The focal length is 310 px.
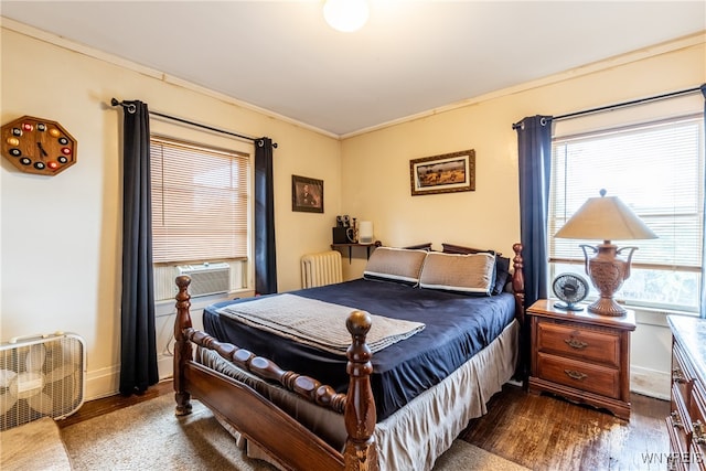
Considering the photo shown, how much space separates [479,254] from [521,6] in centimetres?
176

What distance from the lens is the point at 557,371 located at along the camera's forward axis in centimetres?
218

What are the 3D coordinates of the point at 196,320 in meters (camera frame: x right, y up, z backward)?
(-1.45, -0.79, -2.87)

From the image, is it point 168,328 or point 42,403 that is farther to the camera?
point 168,328

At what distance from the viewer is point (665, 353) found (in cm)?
223

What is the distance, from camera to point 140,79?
246 cm

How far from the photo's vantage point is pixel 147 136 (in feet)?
7.80

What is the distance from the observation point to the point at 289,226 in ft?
11.8

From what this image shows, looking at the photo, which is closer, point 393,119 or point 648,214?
point 648,214

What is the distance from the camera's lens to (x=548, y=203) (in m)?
2.66

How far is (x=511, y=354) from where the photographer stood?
7.77ft

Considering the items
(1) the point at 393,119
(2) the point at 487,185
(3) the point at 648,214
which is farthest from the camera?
(1) the point at 393,119

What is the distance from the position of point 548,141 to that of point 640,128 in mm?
576

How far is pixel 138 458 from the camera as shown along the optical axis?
5.40 ft

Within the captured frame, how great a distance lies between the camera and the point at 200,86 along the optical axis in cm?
278

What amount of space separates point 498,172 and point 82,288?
3.51 metres

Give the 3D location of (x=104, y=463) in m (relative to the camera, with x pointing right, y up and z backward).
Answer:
(-1.29, -1.18, -1.60)

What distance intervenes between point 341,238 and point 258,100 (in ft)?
6.05

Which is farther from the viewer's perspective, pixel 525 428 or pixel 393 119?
pixel 393 119

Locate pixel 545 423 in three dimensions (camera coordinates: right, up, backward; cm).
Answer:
(121, -118, -195)

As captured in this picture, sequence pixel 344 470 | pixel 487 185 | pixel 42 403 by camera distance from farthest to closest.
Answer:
pixel 487 185
pixel 42 403
pixel 344 470

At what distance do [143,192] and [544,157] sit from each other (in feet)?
10.5

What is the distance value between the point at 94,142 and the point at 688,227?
14.0 feet
